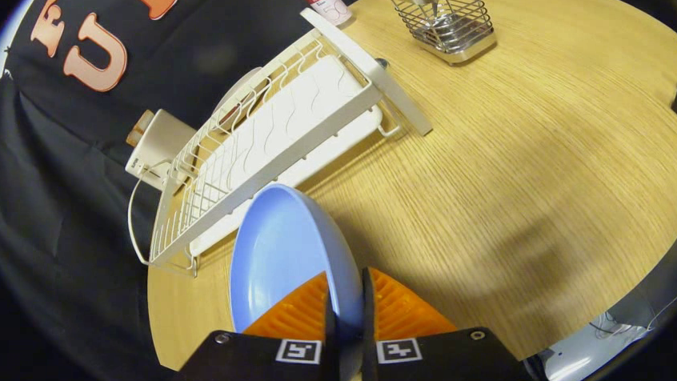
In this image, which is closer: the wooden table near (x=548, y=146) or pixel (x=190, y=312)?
The closer one is the wooden table near (x=548, y=146).
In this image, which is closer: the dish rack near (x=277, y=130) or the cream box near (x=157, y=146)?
The closer one is the dish rack.
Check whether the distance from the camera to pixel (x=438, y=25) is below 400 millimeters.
Yes
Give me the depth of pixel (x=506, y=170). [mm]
About 155 millimeters from the camera.
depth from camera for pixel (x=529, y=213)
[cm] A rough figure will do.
It's about 13 centimeters away.
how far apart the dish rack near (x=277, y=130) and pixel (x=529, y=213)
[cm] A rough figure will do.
I get 33 centimeters.
